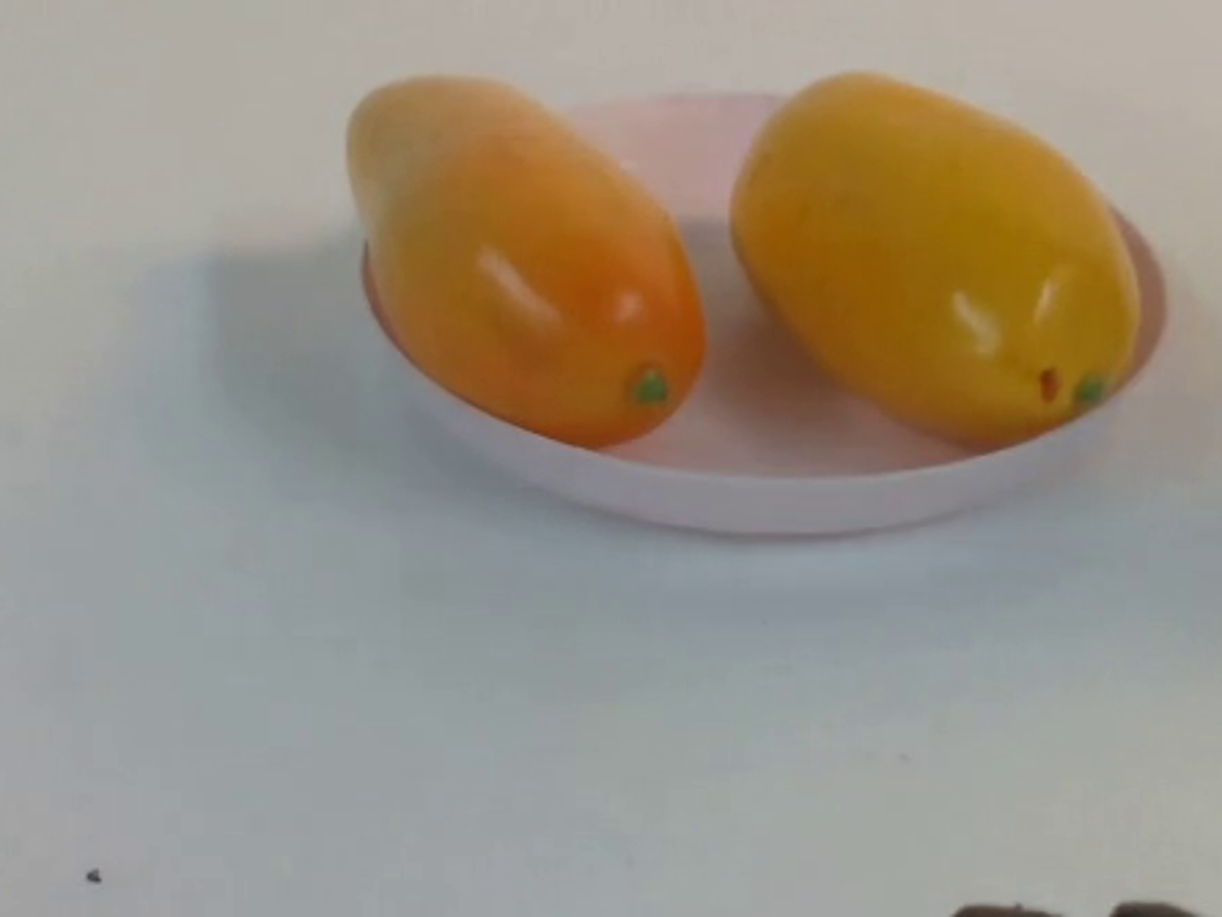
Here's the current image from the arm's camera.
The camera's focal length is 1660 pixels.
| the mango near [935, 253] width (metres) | 0.067 |
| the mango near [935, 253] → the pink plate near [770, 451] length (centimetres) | 5.3 |
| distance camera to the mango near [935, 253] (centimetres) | 33.8 |
